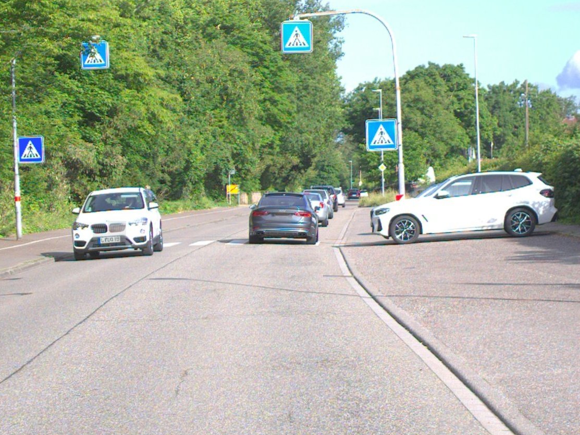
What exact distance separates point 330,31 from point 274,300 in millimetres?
25079

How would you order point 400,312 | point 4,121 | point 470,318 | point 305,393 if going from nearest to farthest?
point 305,393, point 470,318, point 400,312, point 4,121

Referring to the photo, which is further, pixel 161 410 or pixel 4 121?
pixel 4 121

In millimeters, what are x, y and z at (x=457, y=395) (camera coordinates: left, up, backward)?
(-1140, -1203, -12206)

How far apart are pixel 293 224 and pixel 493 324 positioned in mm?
29725

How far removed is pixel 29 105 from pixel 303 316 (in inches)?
1734

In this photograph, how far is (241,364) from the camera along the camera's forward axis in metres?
14.4

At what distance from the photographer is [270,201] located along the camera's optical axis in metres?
47.2

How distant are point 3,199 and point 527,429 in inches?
1998

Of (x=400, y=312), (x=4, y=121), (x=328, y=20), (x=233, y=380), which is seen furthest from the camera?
(x=4, y=121)

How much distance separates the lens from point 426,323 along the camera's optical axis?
18.1 metres

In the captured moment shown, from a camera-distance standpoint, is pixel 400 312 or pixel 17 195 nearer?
pixel 400 312

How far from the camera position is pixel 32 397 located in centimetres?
1251

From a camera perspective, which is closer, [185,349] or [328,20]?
[185,349]

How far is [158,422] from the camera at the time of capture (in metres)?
11.0

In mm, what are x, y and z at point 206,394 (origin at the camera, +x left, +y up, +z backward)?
(580, -1224, -12419)

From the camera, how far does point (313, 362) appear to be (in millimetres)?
14536

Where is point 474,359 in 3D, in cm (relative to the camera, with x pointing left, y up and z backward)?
(-147, -112, -1426)

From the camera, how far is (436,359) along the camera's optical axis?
14.5 m

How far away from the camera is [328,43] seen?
47299mm

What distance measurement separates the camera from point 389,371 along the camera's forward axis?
45.3 feet

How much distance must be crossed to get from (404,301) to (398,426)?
37.1 ft

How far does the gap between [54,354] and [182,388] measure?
330cm
